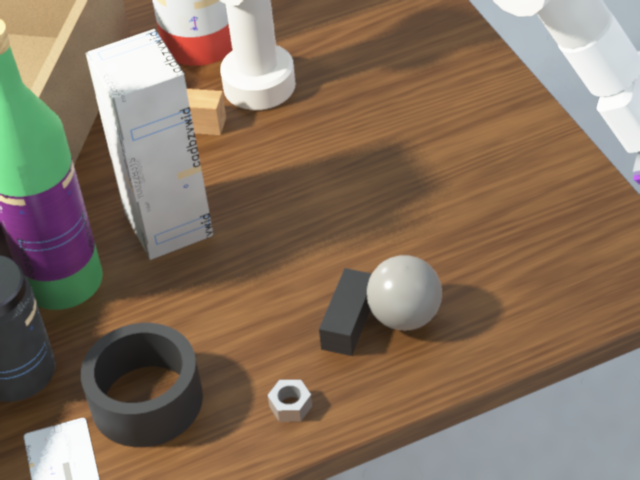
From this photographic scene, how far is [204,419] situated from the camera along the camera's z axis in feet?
4.08

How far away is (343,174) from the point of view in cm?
143.7

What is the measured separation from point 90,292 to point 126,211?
0.328 ft

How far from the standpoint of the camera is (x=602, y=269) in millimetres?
1327

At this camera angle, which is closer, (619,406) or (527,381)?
(527,381)

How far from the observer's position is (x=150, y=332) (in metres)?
1.25

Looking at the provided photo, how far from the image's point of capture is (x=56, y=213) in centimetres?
125.8

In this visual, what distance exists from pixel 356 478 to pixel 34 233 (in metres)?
1.01

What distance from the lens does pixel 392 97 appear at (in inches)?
59.46

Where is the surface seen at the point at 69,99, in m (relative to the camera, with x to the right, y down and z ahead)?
(-0.251, -0.141, 1.444)

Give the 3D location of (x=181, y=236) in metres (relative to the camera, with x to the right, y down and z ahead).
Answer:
(-0.132, -0.003, 1.373)

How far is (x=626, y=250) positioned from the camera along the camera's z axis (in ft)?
4.40

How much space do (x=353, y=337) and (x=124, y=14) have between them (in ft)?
1.69

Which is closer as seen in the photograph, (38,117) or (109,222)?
(38,117)

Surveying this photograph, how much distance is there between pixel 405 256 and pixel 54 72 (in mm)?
398

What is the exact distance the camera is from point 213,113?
4.818ft

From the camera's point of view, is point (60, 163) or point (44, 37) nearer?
point (60, 163)
